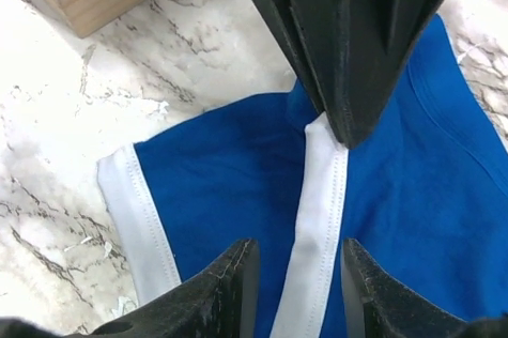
You're trying to reach the blue cloth at (477, 235). Move left or right?
Answer: Right
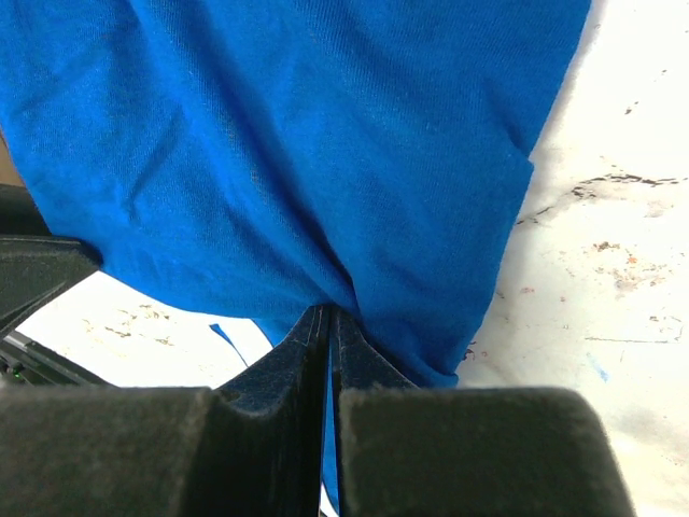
You're trying to reach the blue cloth at (262, 161). Move left or right?
Answer: Left
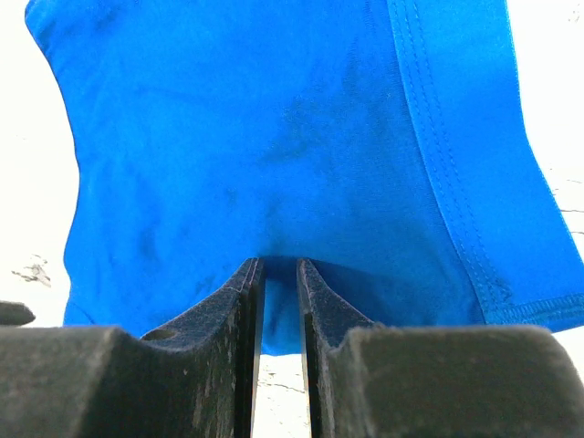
You're trying to reach the blue cloth at (345, 136). Move left or right?
Answer: Right
